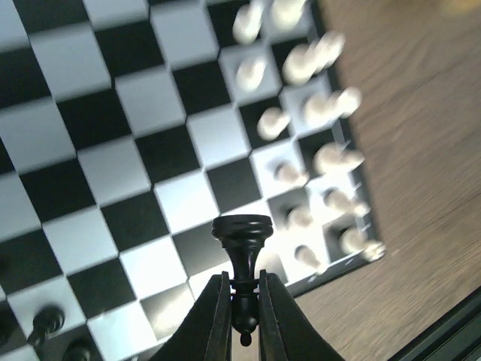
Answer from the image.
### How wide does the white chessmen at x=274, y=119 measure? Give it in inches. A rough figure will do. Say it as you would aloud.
One inch

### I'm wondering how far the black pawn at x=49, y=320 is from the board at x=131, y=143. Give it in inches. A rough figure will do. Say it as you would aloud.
Four inches

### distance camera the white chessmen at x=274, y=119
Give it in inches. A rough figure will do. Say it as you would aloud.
Seven inches

